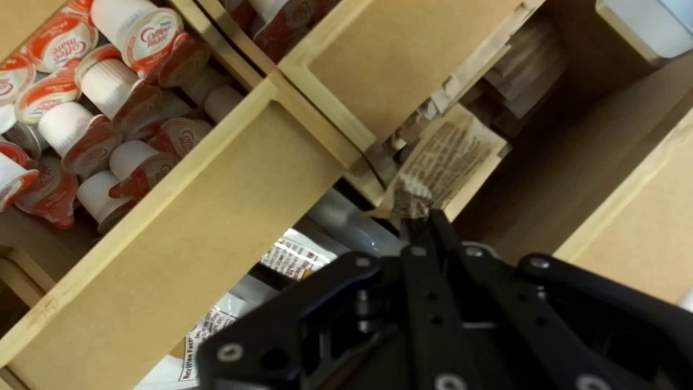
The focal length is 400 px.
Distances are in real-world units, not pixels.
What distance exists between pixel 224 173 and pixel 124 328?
72 mm

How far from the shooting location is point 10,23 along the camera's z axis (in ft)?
0.524

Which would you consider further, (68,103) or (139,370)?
(68,103)

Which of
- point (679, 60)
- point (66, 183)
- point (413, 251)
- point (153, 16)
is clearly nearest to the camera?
point (413, 251)

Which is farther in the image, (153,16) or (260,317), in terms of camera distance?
(153,16)

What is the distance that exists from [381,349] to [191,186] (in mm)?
106

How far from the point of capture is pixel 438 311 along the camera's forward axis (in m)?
0.092

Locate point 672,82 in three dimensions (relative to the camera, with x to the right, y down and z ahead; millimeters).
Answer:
(155, -55, 191)

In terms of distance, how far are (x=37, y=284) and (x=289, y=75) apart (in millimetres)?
178

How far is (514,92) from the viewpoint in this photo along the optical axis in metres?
0.240

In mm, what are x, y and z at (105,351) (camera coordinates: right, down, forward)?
(-95, 61, 155)

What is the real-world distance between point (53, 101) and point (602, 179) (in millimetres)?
274

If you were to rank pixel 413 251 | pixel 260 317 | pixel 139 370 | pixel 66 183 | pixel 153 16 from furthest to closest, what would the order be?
1. pixel 66 183
2. pixel 153 16
3. pixel 139 370
4. pixel 413 251
5. pixel 260 317

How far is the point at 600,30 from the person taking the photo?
227mm

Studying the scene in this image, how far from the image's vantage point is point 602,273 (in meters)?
0.156

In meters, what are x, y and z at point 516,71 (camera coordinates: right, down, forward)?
(0.101, -0.075, 0.240)

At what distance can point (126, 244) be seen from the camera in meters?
0.157

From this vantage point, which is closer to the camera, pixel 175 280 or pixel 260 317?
pixel 260 317

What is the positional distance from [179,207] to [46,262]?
117 mm

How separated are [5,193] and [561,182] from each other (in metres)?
0.279

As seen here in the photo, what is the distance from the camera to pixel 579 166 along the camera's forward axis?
0.203m

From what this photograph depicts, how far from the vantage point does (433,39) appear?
0.159 meters

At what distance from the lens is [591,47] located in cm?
23.9
